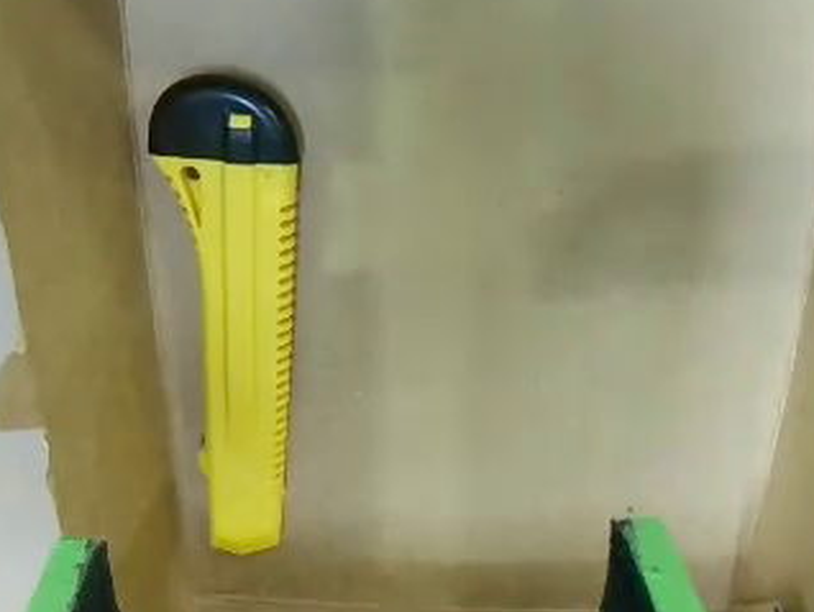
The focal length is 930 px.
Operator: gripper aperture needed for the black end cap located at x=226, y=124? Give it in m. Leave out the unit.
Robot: 0.020
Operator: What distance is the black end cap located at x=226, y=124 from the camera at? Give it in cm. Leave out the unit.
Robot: 21.8
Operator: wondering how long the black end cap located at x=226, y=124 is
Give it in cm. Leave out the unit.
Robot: 3.5
